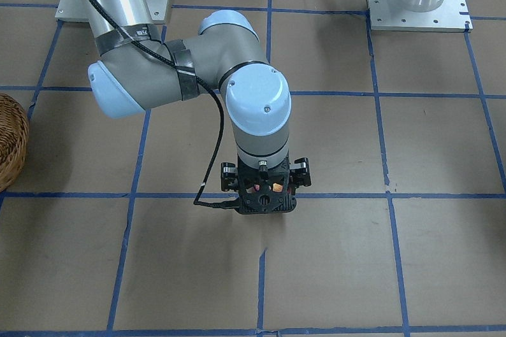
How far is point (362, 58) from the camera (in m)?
1.034
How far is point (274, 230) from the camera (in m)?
0.824
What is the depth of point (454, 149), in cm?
92.4
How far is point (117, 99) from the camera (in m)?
0.547
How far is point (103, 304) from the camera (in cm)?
74.2
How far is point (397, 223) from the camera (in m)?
0.834
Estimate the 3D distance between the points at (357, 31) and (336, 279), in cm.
58.1
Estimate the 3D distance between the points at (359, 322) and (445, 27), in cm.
71.2
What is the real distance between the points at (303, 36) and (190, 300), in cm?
62.3
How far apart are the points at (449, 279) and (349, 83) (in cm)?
45.0
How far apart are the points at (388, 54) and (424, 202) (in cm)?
36.5
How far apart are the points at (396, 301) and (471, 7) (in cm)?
75.6
